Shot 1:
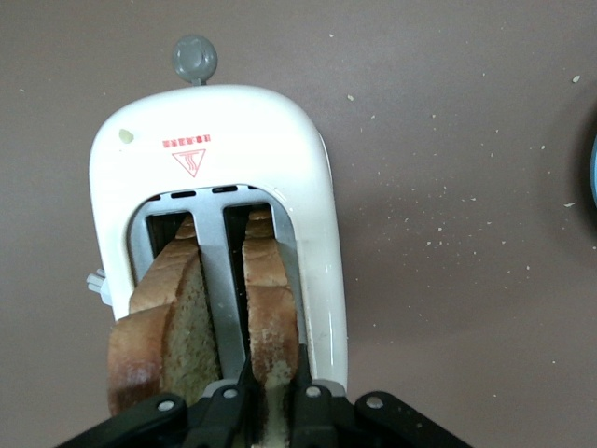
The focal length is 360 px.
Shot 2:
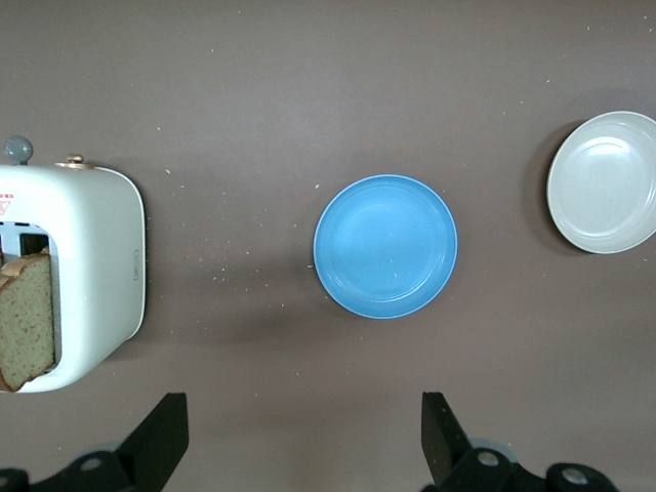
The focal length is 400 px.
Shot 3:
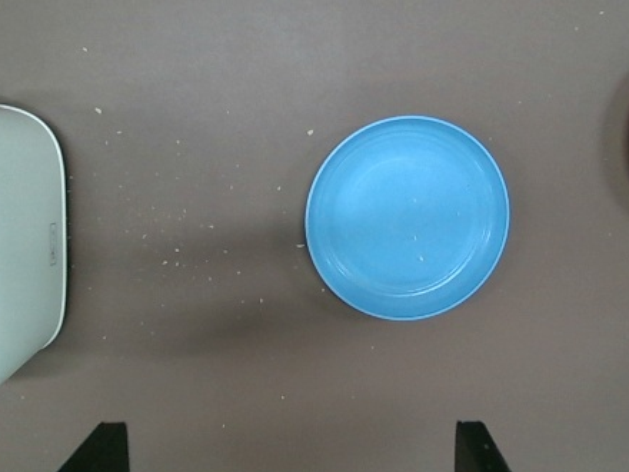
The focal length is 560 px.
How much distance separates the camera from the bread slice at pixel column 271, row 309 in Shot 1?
Maybe 13.1 centimetres.
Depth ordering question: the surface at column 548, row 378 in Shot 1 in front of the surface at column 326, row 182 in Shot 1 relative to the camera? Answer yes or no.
no
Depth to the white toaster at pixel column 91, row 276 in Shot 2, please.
The camera is 38.9 centimetres from the white toaster at pixel column 91, row 276 in Shot 2.
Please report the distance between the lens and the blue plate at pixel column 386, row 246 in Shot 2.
Close to 55.7 centimetres.
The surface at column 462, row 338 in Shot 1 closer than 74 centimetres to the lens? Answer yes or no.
yes
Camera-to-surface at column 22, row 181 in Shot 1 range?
The depth is 34.8 centimetres.
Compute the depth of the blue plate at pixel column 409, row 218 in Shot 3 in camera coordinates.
54.5 centimetres, roughly.
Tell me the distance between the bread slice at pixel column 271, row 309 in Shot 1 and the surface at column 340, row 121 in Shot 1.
Approximately 23.7 centimetres.
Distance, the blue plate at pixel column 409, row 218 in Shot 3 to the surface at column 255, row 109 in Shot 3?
It comes to 18.2 centimetres.
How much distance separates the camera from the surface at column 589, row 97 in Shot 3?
Maybe 53.8 centimetres.
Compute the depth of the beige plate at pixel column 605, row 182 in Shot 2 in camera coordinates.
56.7 centimetres or so.
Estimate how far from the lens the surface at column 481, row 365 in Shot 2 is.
The depth is 60.7 centimetres.
